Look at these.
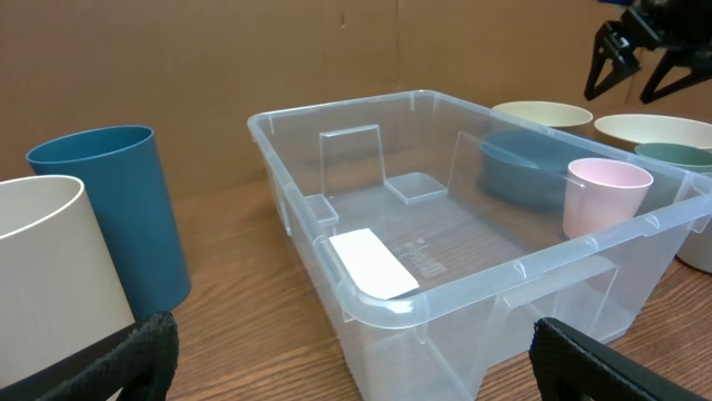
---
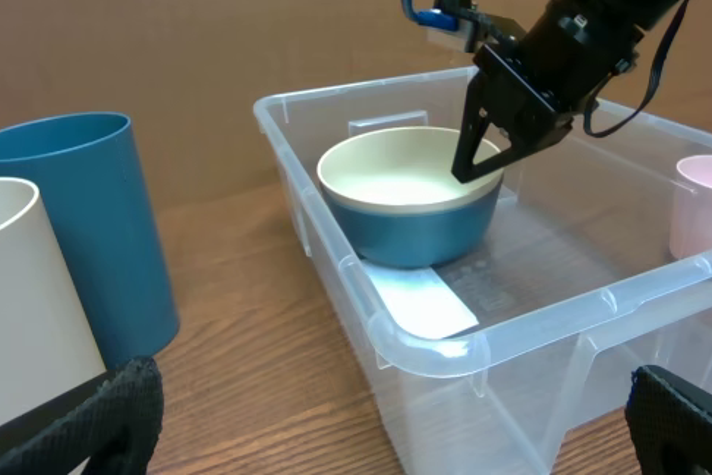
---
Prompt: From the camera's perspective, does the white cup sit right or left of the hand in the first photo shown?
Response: Left

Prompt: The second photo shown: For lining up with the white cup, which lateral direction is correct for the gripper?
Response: Left

